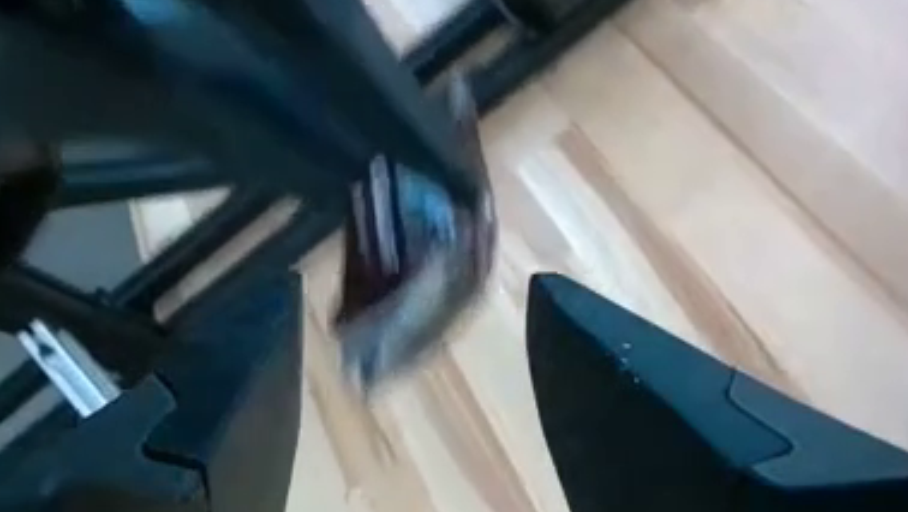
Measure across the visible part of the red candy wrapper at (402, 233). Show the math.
True size: about 2.4 cm
Opposite edges: (346, 227), (494, 245)
Apparent size = sqrt((494 - 346)^2 + (245 - 227)^2) = 149 px
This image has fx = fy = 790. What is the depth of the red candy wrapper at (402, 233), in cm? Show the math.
Distance from the camera = focal length * true size / apparent size = 790 * 2.4 / 149 = 12.7 cm
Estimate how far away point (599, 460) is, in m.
0.09
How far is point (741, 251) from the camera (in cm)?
37.5
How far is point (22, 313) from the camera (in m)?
0.46
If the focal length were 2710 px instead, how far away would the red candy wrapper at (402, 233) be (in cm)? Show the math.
Distance from the camera = focal length * true size / apparent size = 2710 * 2.4 / 149 = 43.7 cm
